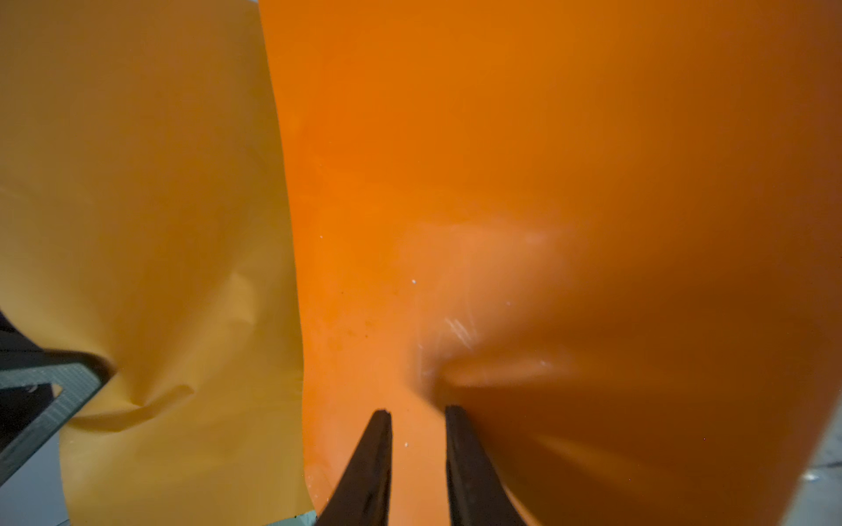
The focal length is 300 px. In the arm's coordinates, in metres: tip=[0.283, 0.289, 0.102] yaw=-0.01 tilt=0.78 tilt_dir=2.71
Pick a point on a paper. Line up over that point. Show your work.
Paper: at (147, 269)
Where the gripper would land: (435, 404)
Offset right in the picture ≈ -0.120 m
Offset up in the picture ≈ 0.037 m
Picture right, in the arm's axes = (cos(yaw), sin(yaw)) = (cos(-0.01), sin(-0.01)) = (1.000, -0.010)
Picture up, in the arm's axes = (-sin(yaw), cos(yaw)) = (0.010, 1.000)
Move = offset right × picture right + offset up × picture up = -0.120 × (1.000, -0.010) + 0.037 × (0.010, 1.000) = (-0.120, 0.038) m
Target = tip + move = (0.283, 0.289) + (-0.120, 0.038) = (0.163, 0.327) m
Length of the move = √((-0.120)² + 0.038²) = 0.126 m
Lined up already (within 0.02 m)? 0.126 ≥ 0.02, so no
